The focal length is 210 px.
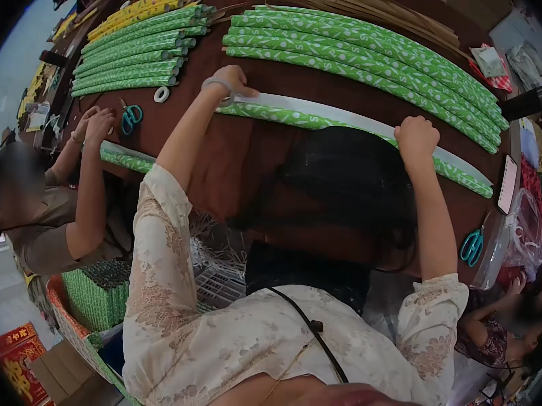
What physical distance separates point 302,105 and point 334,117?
0.070 m

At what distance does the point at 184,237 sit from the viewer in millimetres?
271

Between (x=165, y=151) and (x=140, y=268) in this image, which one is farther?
(x=165, y=151)

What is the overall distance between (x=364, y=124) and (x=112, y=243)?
842mm

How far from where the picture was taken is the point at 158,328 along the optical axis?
15.3 centimetres

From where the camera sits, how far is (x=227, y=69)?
32.7 centimetres

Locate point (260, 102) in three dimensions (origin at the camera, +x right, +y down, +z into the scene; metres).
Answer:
(-0.022, -0.201, 0.380)

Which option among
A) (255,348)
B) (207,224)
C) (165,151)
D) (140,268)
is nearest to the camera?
(255,348)

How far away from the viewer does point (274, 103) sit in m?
0.377

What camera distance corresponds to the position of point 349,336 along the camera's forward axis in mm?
217

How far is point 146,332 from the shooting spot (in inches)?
5.64

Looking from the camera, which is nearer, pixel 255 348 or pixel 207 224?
pixel 255 348

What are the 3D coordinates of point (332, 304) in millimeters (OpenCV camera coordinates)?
(110, 185, 334)

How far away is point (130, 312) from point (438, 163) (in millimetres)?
545

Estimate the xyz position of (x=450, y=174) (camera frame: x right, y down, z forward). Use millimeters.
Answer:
(374, -63, 312)

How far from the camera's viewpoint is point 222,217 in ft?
1.453

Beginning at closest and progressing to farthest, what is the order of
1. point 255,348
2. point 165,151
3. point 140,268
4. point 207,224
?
point 255,348
point 140,268
point 165,151
point 207,224

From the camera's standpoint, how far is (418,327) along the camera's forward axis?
19.5cm

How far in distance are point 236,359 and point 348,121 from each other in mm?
405

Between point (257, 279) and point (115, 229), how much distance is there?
0.604 meters

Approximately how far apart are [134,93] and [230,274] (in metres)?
1.142

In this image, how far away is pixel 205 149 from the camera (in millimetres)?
429
